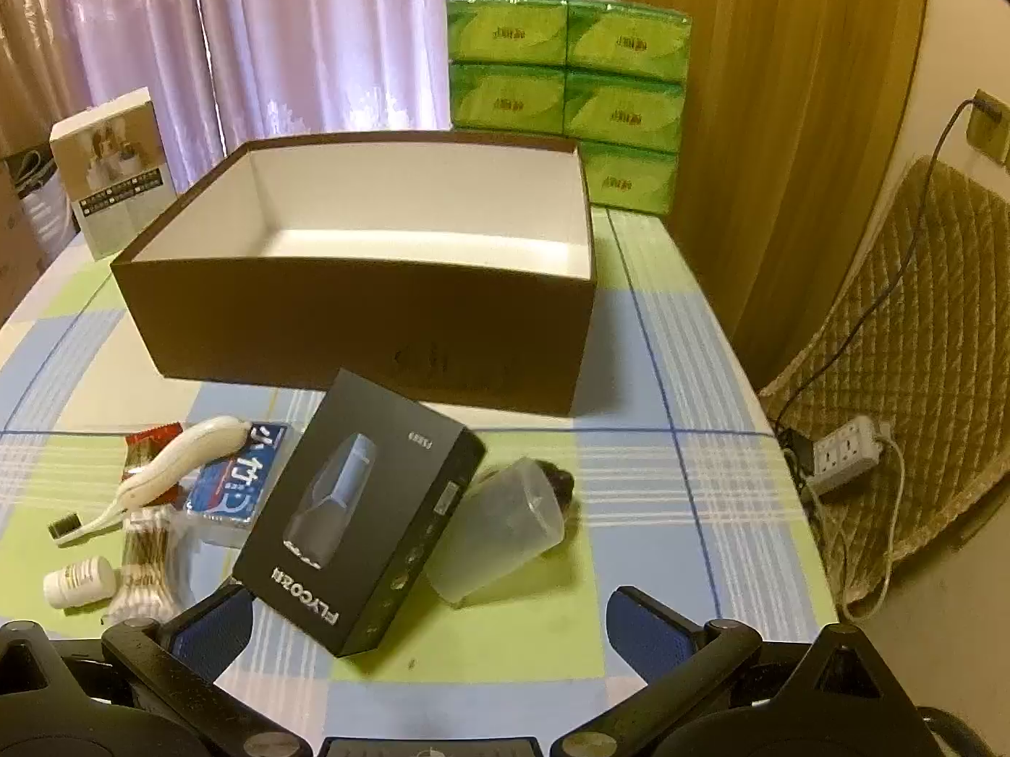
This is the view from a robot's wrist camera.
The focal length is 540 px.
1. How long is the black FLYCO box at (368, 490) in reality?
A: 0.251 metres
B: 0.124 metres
B: 0.124 metres
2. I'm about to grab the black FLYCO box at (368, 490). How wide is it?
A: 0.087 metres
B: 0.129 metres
A: 0.087 metres
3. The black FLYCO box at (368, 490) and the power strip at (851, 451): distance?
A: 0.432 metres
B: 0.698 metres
B: 0.698 metres
